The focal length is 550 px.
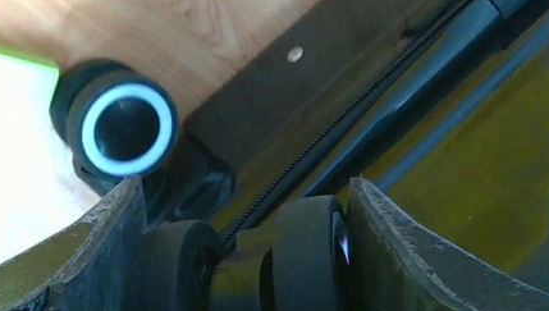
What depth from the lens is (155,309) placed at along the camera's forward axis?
0.11 metres

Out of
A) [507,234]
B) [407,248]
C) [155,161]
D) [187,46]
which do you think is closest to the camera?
[407,248]

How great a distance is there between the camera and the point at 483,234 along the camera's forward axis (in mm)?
170

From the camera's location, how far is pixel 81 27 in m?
0.28

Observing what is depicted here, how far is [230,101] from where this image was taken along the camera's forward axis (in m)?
0.34

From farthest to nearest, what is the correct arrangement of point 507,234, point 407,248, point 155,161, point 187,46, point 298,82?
point 298,82
point 187,46
point 155,161
point 507,234
point 407,248

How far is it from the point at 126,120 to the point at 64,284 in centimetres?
19.3

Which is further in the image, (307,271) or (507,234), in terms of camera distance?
(507,234)

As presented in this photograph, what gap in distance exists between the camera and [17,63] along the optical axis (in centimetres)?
27.1

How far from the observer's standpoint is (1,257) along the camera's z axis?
1.032 feet

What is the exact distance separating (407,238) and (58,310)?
0.06 m

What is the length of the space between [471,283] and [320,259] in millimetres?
29

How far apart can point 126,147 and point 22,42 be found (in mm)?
76

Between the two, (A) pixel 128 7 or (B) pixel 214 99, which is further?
(B) pixel 214 99

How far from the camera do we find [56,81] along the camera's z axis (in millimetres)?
282

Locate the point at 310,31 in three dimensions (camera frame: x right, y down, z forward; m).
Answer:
(0.022, -0.079, 0.348)

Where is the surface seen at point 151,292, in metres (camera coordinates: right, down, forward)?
(-0.025, 0.027, 0.111)

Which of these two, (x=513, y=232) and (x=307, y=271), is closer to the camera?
(x=307, y=271)

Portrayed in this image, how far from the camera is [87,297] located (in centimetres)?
8.9

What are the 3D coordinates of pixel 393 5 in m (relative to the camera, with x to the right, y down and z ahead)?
(0.080, -0.101, 0.370)

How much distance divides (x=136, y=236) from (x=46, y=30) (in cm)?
18.9

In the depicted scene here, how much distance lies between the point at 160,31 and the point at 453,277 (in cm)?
25.0

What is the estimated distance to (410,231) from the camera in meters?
0.11
